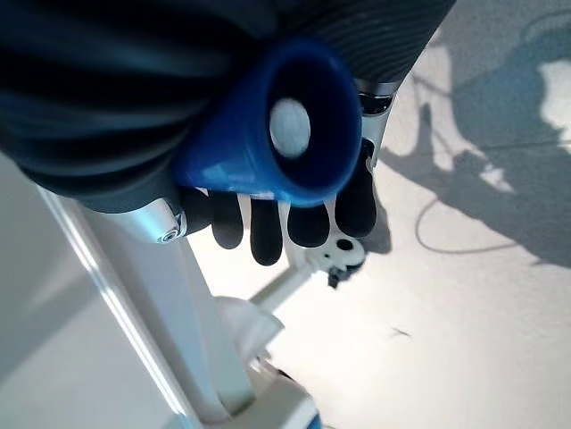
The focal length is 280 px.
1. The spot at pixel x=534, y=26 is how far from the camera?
339 mm
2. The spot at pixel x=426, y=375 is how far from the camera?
686 mm
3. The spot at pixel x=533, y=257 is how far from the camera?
452 mm
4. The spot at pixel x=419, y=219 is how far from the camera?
529 mm
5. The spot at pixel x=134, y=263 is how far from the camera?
190 mm
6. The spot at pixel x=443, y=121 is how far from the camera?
440 mm
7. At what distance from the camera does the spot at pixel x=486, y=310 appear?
530 mm
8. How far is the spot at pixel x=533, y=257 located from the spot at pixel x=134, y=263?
576 mm
